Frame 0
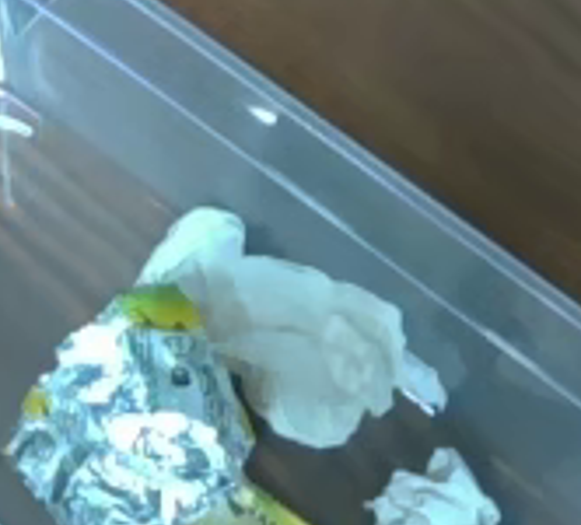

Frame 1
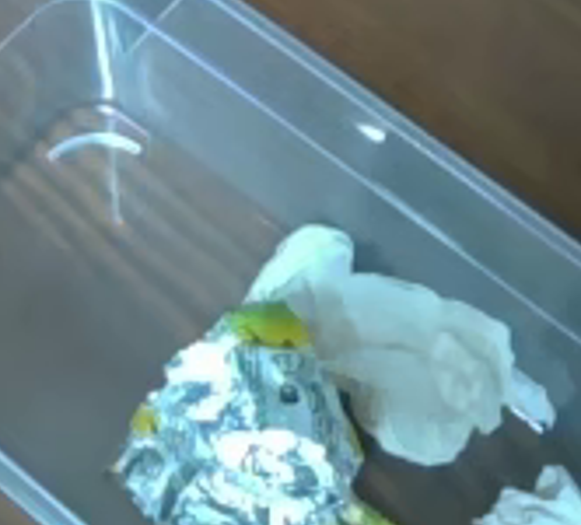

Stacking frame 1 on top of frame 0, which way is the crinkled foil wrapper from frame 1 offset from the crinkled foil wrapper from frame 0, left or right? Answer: right
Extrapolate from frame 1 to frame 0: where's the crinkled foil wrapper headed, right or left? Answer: left
